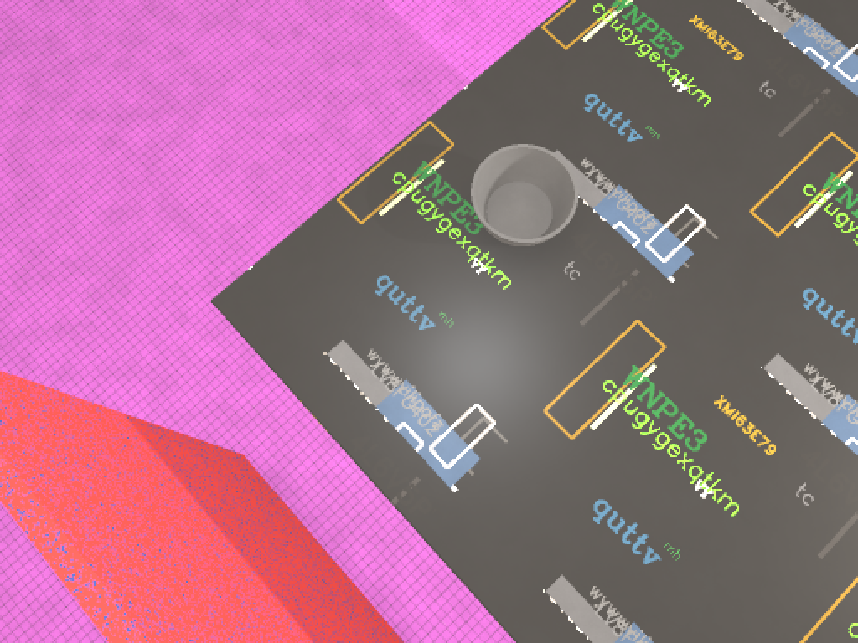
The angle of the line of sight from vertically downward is 15 deg.
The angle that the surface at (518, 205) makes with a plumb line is 90 deg.
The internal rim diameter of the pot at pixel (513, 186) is 0.110 meters.
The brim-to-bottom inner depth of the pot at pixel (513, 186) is 0.053 meters.
